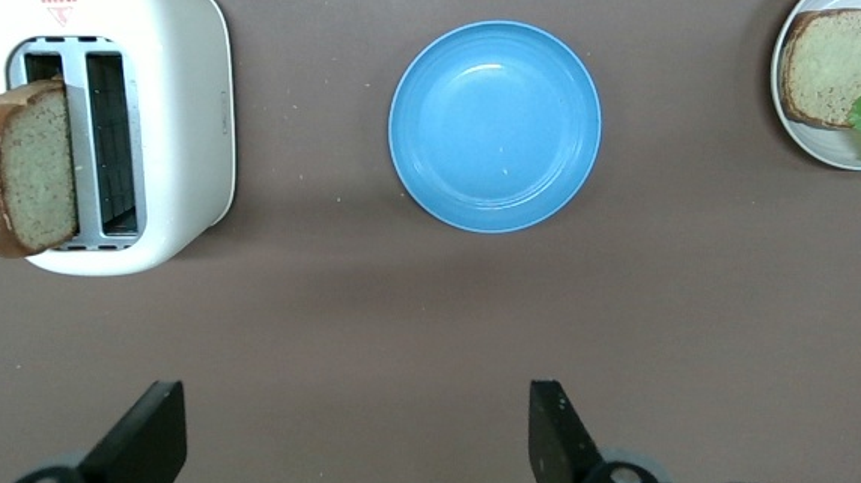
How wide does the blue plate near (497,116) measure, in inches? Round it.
Maybe 8 inches.
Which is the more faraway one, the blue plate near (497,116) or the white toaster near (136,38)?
The blue plate is further.
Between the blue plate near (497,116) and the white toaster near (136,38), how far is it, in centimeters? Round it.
Straight line: 32 centimeters.
